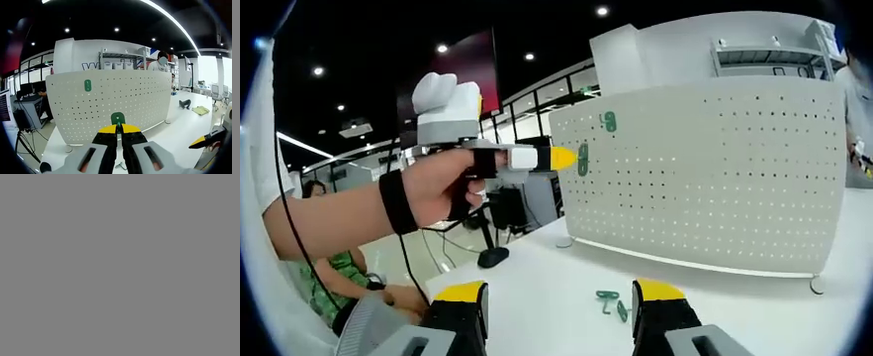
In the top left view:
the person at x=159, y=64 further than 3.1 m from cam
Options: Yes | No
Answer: No
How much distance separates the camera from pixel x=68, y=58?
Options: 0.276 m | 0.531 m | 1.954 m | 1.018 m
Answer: 1.954 m
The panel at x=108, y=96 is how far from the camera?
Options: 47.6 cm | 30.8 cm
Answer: 30.8 cm
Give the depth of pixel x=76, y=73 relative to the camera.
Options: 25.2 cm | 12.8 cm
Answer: 25.2 cm
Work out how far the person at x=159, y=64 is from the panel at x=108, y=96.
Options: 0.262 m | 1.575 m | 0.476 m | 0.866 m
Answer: 1.575 m
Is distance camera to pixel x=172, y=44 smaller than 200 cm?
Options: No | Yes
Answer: No
